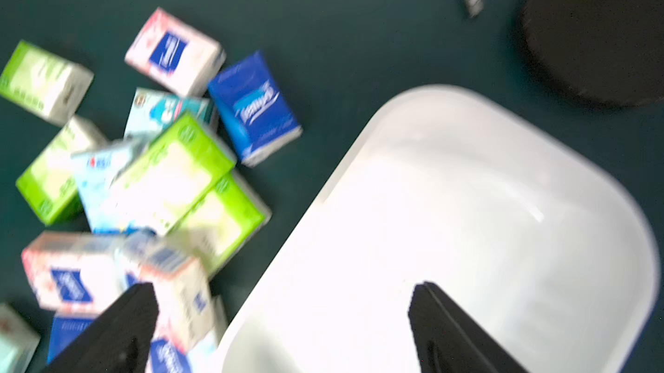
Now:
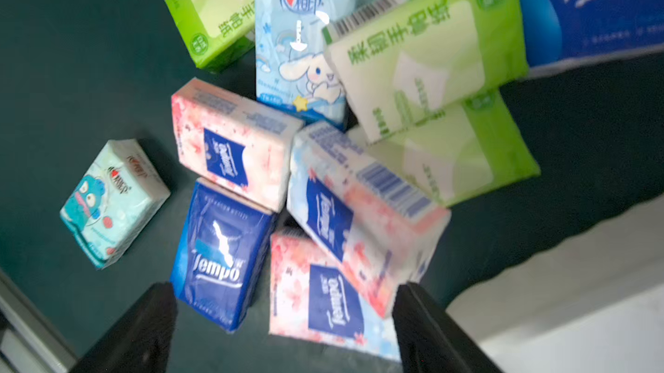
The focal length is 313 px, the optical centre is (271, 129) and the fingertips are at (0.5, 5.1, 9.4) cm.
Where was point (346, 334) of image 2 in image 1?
out of view
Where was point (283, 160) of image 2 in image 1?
[111, 269]
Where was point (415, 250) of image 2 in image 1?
[179, 290]
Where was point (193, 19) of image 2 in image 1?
[38, 191]
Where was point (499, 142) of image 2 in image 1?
[237, 206]
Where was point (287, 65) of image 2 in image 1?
[103, 203]
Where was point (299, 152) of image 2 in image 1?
[117, 259]
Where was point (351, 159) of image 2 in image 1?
[146, 250]
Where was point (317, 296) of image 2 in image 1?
[156, 366]
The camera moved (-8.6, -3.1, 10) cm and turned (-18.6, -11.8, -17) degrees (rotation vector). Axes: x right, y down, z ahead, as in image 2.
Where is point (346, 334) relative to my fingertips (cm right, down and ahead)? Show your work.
Same point in image 1: out of view, so can't triangulate
Depth ≈ 16.4 cm
Right of the camera ≈ 3.9 cm
Down from the camera ≈ 10.0 cm
From the fingertips = (right, down, depth) - fingertips = (3.9, 10.0, 16.4) - (0.5, 5.1, 9.4) = (3.4, 4.9, 7.0) cm
Between the fingers? no
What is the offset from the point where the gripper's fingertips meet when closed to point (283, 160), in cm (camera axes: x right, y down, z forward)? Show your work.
Same point in image 1: (111, 269)
Lens distortion: small
Without the rotation = (111, 269) rotated by (18.6, 11.8, 17) degrees = (177, 118)
Parallax in x = 177 - 283 = -106 px
Pixels from centre = 177 - 271 = -94 px
Depth = (focal length × move right - pixels from centre × move ahead) / parallax = (313 × (-8.6) - (-94) × 10) / (-106) = (-2691.8 - (-940)) / (-106) = -1751.8 / (-106) = 16.5 cm
Right of the camera = (x - centre x) × depth / focal length = (283 - 271) × 16.5 / 313 = 0.6 cm
Down from the camera = (y - centre y) × depth / focal length = (160 - 129) × 16.5 / 313 = 1.6 cm
From the fingertips = (right, down, depth) - fingertips = (0.6, 1.6, 16.5) - (0.5, 5.1, 9.4) = (0.1, -3.5, 7.1) cm
Between the fingers? no
